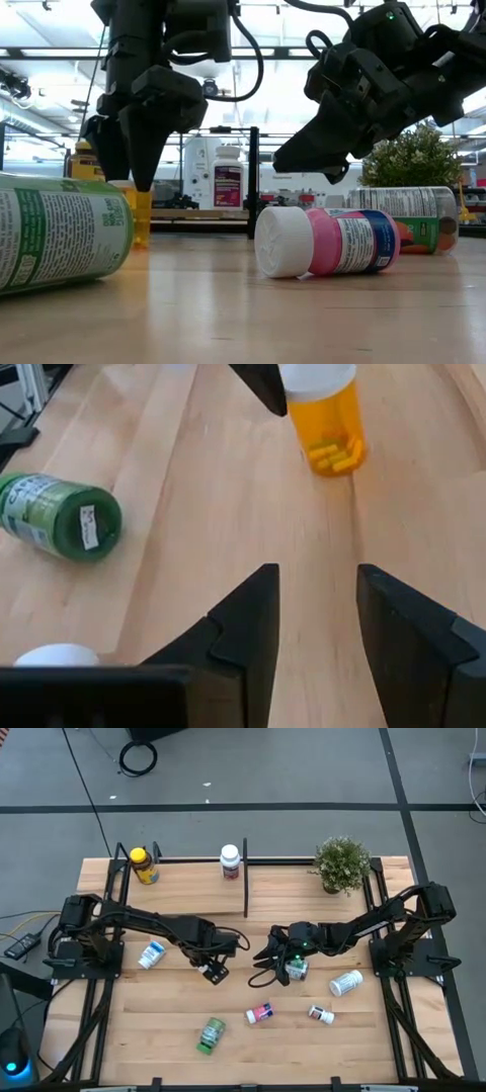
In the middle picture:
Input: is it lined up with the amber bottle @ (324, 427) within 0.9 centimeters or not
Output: nope
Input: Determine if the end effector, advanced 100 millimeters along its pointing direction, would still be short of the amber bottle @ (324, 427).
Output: yep
